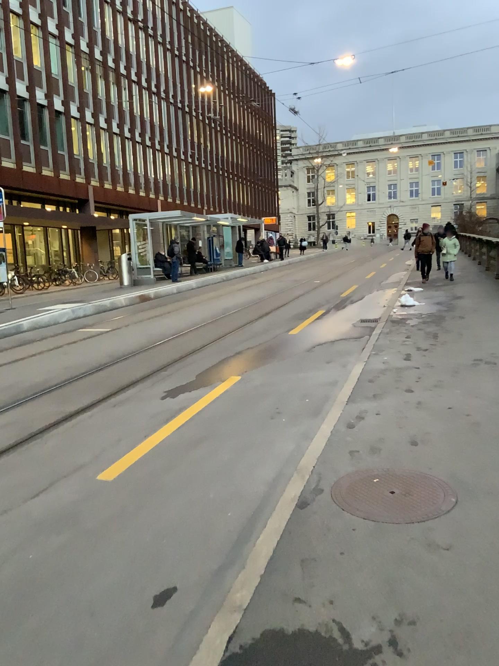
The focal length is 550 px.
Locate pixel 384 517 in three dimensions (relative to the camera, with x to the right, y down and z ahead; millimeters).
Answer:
(760, 1070, 3088)

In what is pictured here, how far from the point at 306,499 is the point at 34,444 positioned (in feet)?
8.70

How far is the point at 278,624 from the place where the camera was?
231 cm

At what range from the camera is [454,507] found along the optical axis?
3.13m

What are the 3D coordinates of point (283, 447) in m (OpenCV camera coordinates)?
(0.28, 0.98, 4.45)

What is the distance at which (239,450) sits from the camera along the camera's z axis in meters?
4.50

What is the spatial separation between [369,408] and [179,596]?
2.75 metres

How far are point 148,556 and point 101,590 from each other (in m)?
0.33

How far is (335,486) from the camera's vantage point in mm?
3531

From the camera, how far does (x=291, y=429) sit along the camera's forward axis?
190 inches

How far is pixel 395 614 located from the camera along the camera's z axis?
231 centimetres

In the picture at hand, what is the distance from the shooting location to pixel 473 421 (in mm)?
4383

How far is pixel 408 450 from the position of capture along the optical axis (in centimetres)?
400

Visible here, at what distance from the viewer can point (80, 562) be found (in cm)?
303

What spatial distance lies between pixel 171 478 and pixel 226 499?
58 cm

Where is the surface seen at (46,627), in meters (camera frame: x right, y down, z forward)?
(-0.92, 1.37, 2.51)
